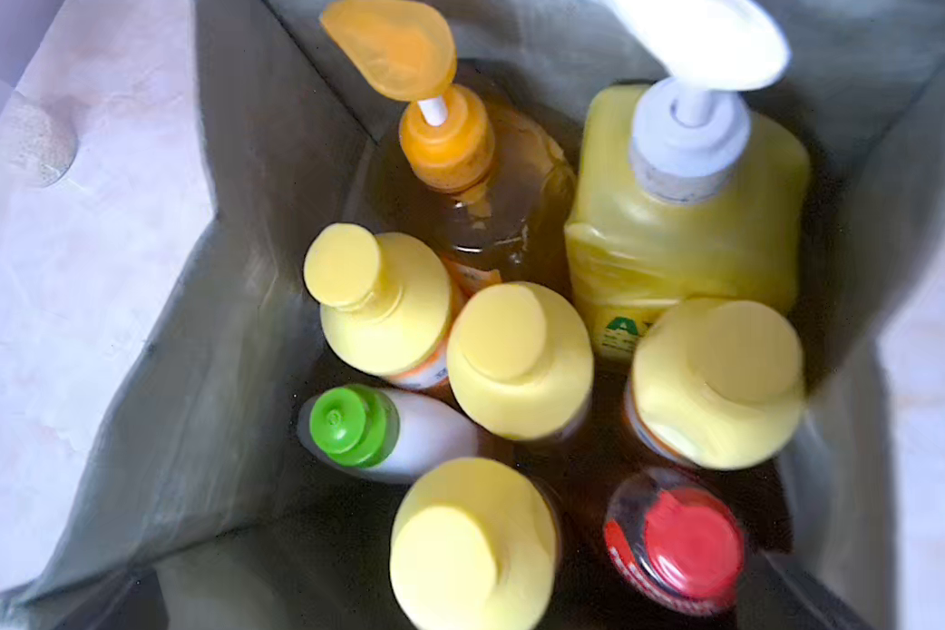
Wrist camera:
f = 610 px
Q1. A bar sliding in from the left side of the image would reach which one last, the red-capped bottle located at 674,549 or the white green-capped bottle located at 359,431?
A1. the red-capped bottle

Q2. Does the white green-capped bottle located at 359,431 sit sideways between the red-capped bottle located at 674,549 and the image's left edge?
A2. yes

Q3. To shove the yellow pump bottle located at 688,217 toward the middle of the image, which side of it do you press on, left or right?
A3. right

Q4. Measuring x from the photo's centre, increasing to the right, is the yellow pump bottle located at 688,217's horizontal error positive or negative?
A4. positive

